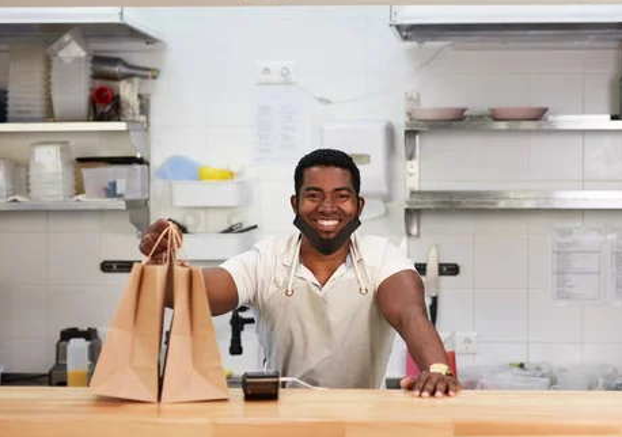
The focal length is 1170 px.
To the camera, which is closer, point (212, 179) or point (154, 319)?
point (154, 319)

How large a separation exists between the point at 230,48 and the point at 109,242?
3.37 ft

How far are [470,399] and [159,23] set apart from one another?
311 cm

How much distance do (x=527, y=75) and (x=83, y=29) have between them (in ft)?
6.19

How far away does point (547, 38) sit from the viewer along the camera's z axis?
4.76m

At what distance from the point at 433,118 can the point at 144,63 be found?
1.32 meters

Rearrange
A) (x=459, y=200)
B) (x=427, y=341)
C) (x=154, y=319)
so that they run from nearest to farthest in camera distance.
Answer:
(x=154, y=319) → (x=427, y=341) → (x=459, y=200)

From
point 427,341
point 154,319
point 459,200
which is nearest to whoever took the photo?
point 154,319

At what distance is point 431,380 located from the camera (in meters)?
2.56

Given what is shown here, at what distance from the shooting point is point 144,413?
234 centimetres

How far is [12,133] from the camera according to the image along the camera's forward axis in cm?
525

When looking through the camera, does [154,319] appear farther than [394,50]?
No

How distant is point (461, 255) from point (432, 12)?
3.77 ft

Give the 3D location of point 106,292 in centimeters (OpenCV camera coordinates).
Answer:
(-92, 33, 525)

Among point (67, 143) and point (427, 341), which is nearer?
point (427, 341)

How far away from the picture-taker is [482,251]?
5.09 m

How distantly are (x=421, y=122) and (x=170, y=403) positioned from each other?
267 centimetres

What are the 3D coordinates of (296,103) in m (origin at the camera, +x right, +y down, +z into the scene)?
(-0.06, -0.50, 5.08)

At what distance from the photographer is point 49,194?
16.5ft

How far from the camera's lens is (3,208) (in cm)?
500

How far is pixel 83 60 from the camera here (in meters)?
4.97

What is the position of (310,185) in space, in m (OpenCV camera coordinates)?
(0.00, -0.09, 3.25)

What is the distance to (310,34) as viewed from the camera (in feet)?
16.7
